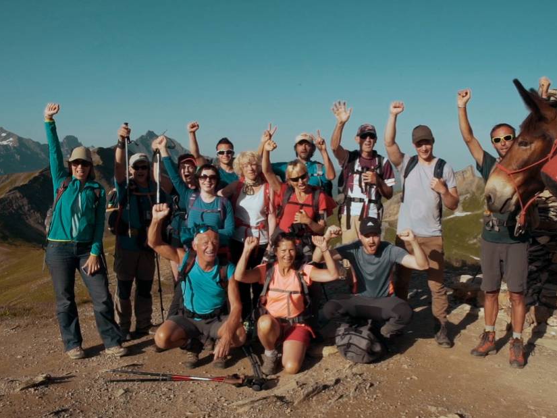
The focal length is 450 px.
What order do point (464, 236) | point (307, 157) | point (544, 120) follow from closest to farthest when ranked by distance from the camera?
point (544, 120)
point (307, 157)
point (464, 236)

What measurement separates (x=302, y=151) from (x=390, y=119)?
1.48 m

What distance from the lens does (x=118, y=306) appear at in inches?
286

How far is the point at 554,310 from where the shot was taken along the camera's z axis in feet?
24.0

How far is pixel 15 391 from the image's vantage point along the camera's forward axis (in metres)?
5.34

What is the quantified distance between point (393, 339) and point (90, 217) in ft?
15.3

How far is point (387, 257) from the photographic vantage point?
6.01 meters

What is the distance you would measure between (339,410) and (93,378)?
3130mm

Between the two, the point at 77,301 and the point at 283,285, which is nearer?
the point at 283,285

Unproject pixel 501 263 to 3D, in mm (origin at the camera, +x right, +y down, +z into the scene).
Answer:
(2919, 717, 5754)

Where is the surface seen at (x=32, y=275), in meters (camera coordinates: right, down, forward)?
(-18.84, 5.13, 35.85)

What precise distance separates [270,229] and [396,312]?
215 cm

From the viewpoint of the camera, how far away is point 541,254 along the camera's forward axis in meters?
8.04

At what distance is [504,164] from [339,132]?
9.52 ft

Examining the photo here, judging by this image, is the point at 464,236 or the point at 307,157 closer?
the point at 307,157

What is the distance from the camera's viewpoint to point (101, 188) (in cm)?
659

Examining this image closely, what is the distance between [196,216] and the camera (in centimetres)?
656

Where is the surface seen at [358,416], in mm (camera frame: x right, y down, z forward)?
(796, 2065, 4460)

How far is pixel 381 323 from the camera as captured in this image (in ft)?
19.9

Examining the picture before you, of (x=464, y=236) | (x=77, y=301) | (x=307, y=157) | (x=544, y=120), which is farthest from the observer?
(x=464, y=236)

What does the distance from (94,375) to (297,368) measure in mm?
2560

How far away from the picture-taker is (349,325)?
5966mm

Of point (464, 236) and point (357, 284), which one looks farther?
point (464, 236)
